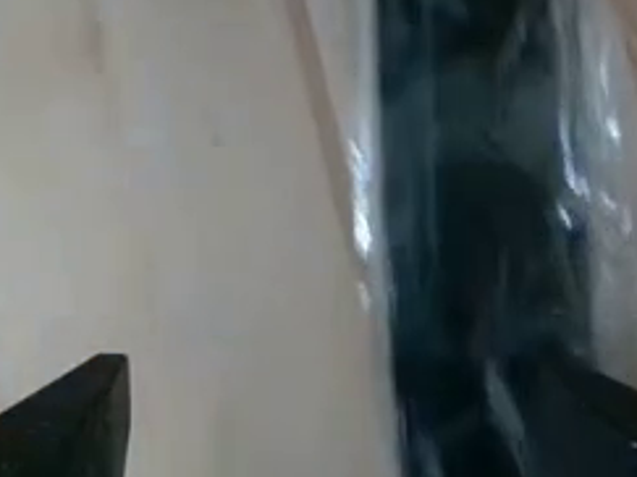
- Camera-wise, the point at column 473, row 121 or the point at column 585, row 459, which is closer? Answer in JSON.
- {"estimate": "point at column 585, row 459"}
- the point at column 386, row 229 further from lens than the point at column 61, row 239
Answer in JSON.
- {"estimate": false}
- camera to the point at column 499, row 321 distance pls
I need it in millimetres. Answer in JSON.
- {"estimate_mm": 122}
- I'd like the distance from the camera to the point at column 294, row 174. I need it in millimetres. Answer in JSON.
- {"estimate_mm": 140}
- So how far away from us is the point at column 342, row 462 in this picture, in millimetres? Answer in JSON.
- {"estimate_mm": 133}
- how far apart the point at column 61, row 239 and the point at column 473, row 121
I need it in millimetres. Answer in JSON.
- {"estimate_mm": 85}
